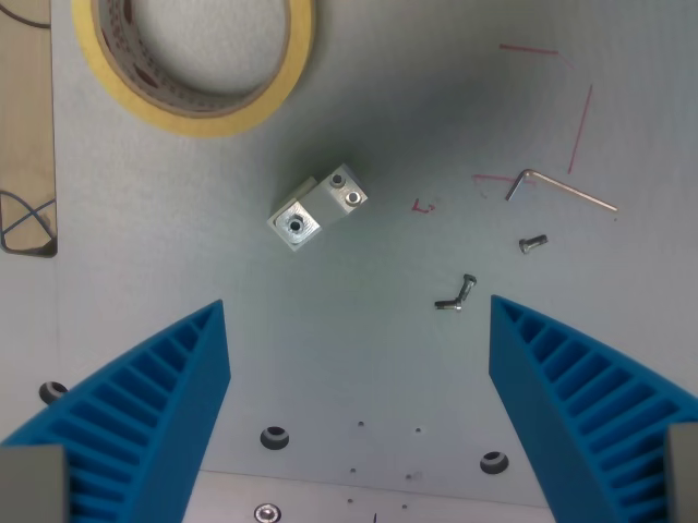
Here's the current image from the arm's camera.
Please verify whether the lens is less than 1 meter from the grey metal tabletop @ column 360, row 360.
Yes.
Distance from the surface at column 49, row 401 to the grey metal tabletop @ column 360, row 360? Measure in meters.
0.194
Along the viewing direction, how far away is the surface at column 372, row 146? Measure in meters.
0.348
Of the surface at column 49, row 401 and the surface at column 74, row 71, which has the smaller depth?
surface at column 74, row 71
Say which is more distant from the camera: the surface at column 443, row 120 or the surface at column 255, row 382.
surface at column 255, row 382
